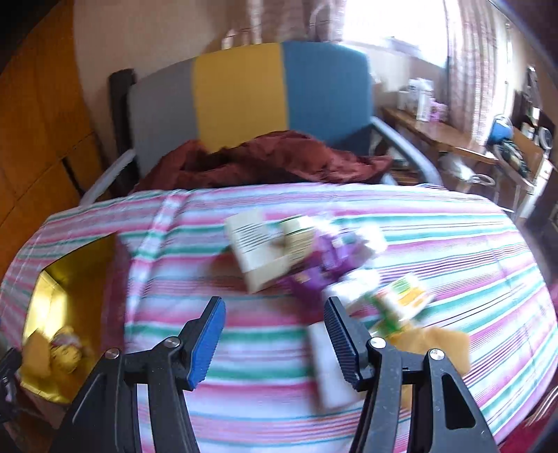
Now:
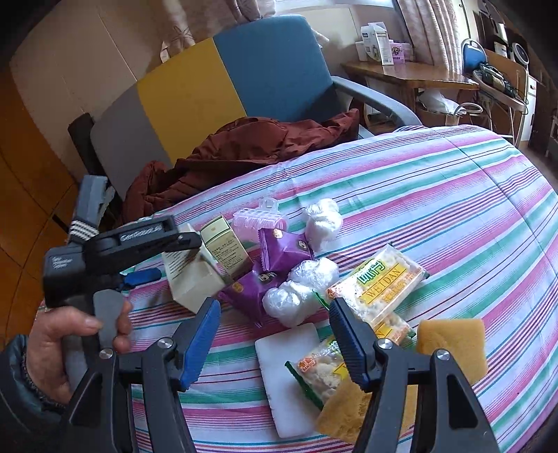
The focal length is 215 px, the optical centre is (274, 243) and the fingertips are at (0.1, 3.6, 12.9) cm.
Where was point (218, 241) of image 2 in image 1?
[301, 235]
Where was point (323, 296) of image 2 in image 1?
[371, 297]
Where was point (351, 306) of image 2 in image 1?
[392, 307]
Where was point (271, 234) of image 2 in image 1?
[330, 242]
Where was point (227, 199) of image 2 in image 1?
[279, 200]
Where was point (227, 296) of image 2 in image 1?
[289, 282]
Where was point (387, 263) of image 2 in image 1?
[411, 284]
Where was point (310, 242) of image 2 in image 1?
[357, 256]
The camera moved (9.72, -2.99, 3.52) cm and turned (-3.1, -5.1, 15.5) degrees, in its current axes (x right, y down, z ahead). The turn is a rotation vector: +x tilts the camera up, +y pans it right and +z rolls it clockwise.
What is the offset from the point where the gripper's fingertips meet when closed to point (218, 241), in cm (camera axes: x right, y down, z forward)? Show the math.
Same point in image 1: (301, 235)
Lens distortion: small
Corrected for the turn = (301, 235) rotated by (3.1, 5.1, -15.5) degrees = (316, 214)
Disparity in x = 316 − 218 = 98 px
Pixels from centre = 316 − 274 = 42 px
Depth = (focal length × move right − pixels from centre × move ahead) / disparity = (215 × 9.72 − 42 × 3.52) / 98 = (2089.8 − 147.84) / 98 = 1941.96 / 98 = 19.8 cm
Right of the camera = (x − centre x) × depth / focal length = (218 − 274) × 19.8 / 215 = -5.2 cm
Down from the camera = (y − centre y) × depth / focal length = (241 − 243) × 19.8 / 215 = -0.2 cm
Offset = (right, down, depth) − fingertips = (-5.2, -0.2, 19.8) − (0.1, 3.6, 12.9) = (-5.3, -3.8, 6.9) cm
Is that point where the fingertips would close? no
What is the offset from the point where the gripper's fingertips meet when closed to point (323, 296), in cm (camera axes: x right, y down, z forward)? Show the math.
Same point in image 1: (371, 297)
Lens distortion: too large to triangulate
Depth ≈ 17.1 cm
Right of the camera ≈ 4.1 cm
Down from the camera ≈ 4.3 cm
Offset = (right, down, depth) − fingertips = (4.1, 4.3, 17.1) − (0.1, 3.6, 12.9) = (4.0, 0.7, 4.2) cm
Is that point where the fingertips would close? no
